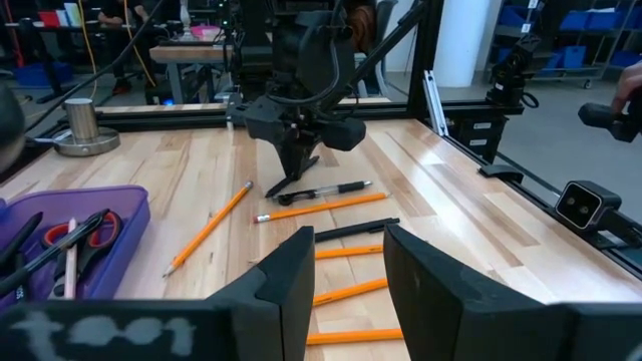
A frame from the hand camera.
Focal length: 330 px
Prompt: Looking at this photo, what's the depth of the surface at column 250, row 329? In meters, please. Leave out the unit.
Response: 0.039

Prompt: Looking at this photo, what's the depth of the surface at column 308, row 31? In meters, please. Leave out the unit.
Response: 0.317

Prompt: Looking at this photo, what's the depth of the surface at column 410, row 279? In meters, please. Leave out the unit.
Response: 0.083

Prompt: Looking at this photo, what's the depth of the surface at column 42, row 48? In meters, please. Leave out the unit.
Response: 3.433

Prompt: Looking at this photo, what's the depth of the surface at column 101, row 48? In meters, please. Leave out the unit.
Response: 3.558

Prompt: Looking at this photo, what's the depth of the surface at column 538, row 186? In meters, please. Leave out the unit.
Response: 2.171

